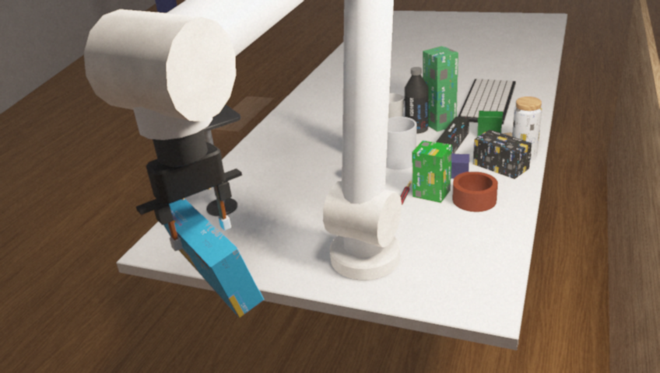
Input: Which would the camera see as farther away: the box near x=431, y=171 or the block near x=489, y=121?
Output: The block, it's more distant.
Input: How far away does the spot at pixel x=628, y=221 sit from the point where this was shot (m)? Round it.
Output: Looks like 1.8 meters.
Input: checking depth order, the spot at pixel x=239, y=308 or the spot at pixel x=362, y=265 nearer the camera?
Output: Should be the spot at pixel x=239, y=308.
Input: So how far away from us is the spot at pixel x=321, y=228 in this picture (m)? Round it.
Output: About 1.4 meters.
Input: the spot at pixel x=392, y=197 or the spot at pixel x=1, y=266 nearer to camera
Output: The spot at pixel x=392, y=197 is nearer the lens.
Input: How far is the spot at pixel x=238, y=325 from me, looking through this camera (m)? Round it.
Output: It's 2.1 meters away.
Input: Distance of the box near x=431, y=171 relative to the block near x=489, y=121 (m)? Round it.
Output: It comes to 0.4 meters.
